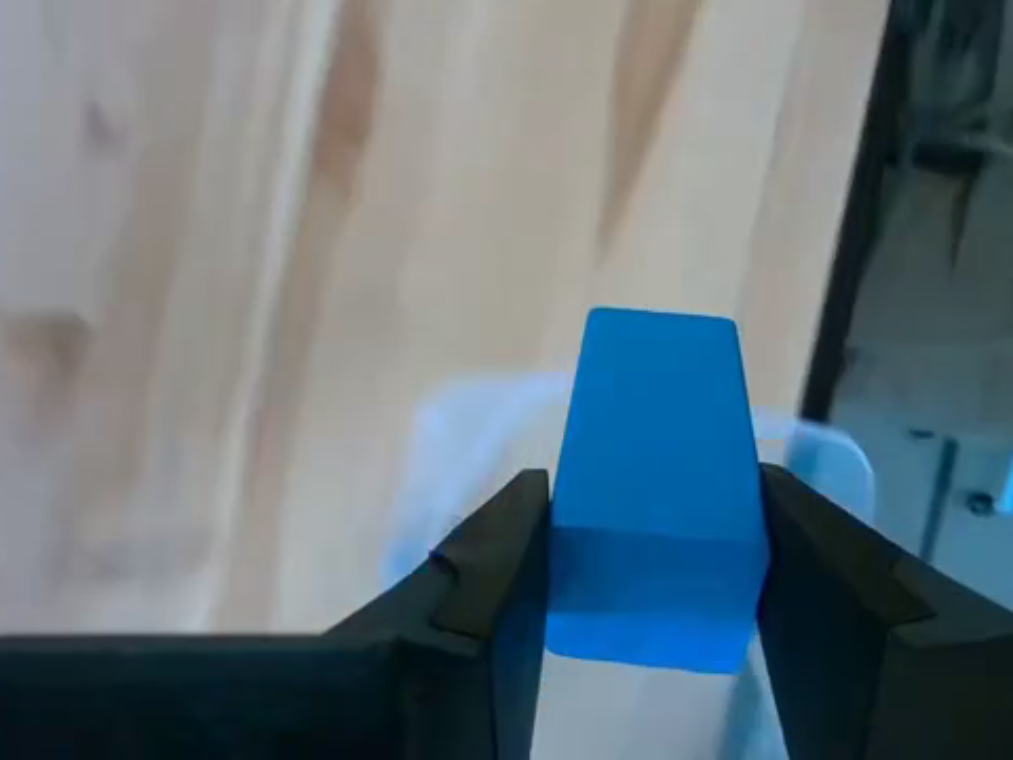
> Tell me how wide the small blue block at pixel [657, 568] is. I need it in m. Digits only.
0.029
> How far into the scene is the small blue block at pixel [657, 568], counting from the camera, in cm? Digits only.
9.1
